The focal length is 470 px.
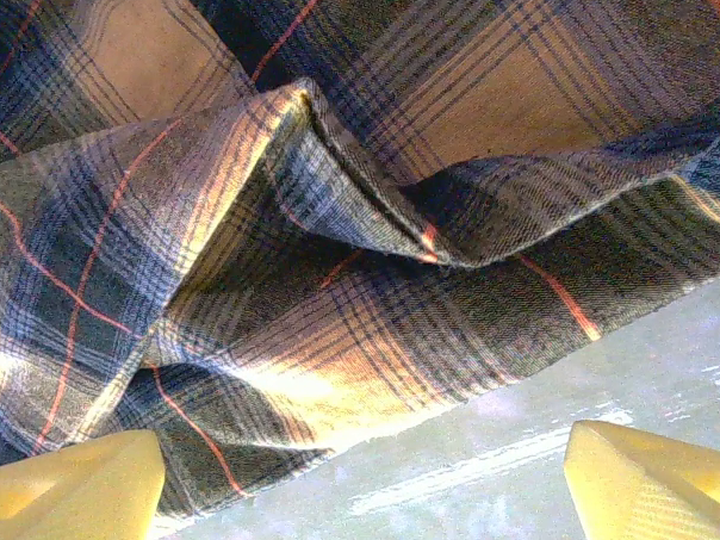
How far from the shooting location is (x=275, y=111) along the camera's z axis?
102 mm

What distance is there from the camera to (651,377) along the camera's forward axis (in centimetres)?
12.9

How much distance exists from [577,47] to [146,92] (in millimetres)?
134

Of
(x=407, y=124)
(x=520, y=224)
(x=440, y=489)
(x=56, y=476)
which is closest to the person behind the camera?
(x=56, y=476)

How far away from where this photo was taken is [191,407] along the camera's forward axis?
0.532 feet

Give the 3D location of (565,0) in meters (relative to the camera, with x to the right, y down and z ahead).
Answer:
(0.049, -0.065, 0.110)

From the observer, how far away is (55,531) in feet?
0.208

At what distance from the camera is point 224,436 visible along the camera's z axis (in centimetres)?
16.2

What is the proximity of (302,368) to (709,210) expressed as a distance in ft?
0.347

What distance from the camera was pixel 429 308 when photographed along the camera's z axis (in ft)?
0.378

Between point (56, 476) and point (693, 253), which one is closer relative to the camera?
point (56, 476)

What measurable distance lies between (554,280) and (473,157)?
4.0cm

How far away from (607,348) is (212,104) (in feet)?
0.461

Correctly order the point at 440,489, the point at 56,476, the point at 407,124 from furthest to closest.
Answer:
1. the point at 440,489
2. the point at 407,124
3. the point at 56,476

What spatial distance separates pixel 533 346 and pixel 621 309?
2.2 centimetres

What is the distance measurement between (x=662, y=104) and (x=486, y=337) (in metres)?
0.070

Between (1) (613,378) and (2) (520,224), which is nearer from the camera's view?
(2) (520,224)

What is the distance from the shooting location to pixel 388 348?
0.117 meters

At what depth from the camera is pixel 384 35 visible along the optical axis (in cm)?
12.5

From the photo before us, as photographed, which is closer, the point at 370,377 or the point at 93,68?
the point at 370,377

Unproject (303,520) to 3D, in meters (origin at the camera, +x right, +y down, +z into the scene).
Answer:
(-0.022, 0.097, 0.180)

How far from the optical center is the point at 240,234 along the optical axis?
131 millimetres

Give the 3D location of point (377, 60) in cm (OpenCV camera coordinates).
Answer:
(0.5, -5.8, 12.7)
